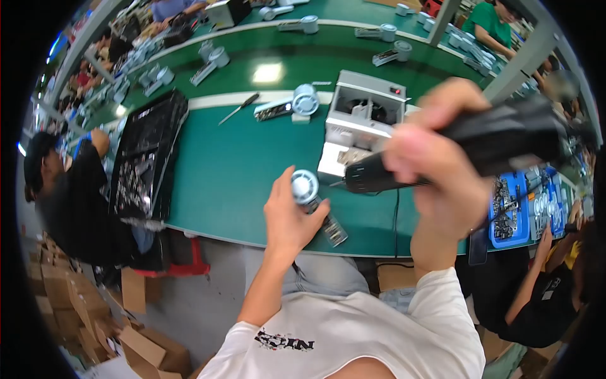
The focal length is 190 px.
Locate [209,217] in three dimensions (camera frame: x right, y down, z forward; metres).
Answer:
(-0.242, 0.060, 0.400)

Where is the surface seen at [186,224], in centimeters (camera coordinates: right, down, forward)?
(-31.4, 8.3, 40.0)

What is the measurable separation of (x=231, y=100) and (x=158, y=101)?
0.960 feet

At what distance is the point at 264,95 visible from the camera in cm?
46.8

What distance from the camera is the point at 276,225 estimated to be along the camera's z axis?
0.988ft

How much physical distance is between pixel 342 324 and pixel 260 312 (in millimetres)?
164

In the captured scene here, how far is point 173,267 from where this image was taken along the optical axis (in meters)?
0.78

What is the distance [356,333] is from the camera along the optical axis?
0.26 meters

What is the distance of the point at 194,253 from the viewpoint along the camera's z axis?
0.95m

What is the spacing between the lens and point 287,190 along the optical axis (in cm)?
31.2

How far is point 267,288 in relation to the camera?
31.4 centimetres

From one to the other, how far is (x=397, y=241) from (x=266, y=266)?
0.857 ft

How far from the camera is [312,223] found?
0.31 metres

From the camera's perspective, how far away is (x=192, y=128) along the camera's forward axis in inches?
17.66

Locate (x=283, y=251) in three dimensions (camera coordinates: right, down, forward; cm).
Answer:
(-4.9, 9.7, 30.0)
